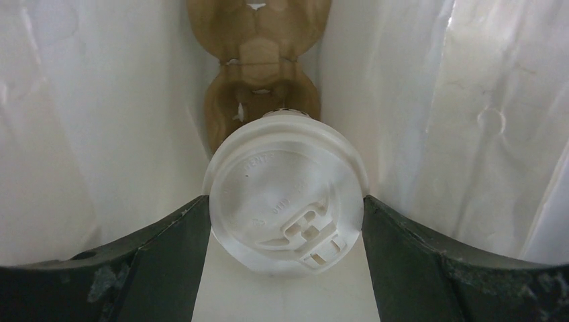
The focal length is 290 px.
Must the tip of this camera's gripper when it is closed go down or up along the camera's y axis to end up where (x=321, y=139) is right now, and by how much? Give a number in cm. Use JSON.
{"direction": "up", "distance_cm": 2.9}

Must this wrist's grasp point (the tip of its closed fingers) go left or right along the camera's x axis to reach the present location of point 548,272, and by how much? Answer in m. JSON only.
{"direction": "right", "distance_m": 0.039}

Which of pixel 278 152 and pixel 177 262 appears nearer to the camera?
pixel 177 262

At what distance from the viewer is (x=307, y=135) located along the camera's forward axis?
13.1 cm

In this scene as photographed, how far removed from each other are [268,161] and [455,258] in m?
0.084

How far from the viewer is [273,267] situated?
0.151 m

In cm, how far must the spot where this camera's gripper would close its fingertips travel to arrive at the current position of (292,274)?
4.1

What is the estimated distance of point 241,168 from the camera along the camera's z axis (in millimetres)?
134

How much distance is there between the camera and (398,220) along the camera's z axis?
0.104m

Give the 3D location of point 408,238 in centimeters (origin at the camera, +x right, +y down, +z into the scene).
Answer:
(3.7, 2.3, 8.9)

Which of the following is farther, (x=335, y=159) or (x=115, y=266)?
(x=335, y=159)

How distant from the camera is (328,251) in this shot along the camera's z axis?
145 millimetres

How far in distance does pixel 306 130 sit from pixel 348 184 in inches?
1.25

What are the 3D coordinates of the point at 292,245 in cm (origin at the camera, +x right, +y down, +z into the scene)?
(0.3, 4.1, 14.7)

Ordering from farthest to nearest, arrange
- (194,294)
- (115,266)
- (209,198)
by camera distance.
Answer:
(209,198) > (194,294) > (115,266)

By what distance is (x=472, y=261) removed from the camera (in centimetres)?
6.4

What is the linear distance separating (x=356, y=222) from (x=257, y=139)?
62mm

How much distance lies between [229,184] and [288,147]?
1.30 inches

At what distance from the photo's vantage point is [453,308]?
0.064 meters

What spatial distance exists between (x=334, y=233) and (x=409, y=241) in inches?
2.21

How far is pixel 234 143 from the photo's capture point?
5.35 inches

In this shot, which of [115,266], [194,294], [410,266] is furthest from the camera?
[194,294]

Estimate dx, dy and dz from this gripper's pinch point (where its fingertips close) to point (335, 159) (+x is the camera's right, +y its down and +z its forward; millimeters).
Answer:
(22, -21, -18)

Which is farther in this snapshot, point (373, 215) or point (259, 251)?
point (259, 251)

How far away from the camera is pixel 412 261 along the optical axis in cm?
8.6

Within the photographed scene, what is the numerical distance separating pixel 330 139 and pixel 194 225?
7.0 centimetres

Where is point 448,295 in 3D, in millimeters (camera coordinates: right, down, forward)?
(37, 30, 66)
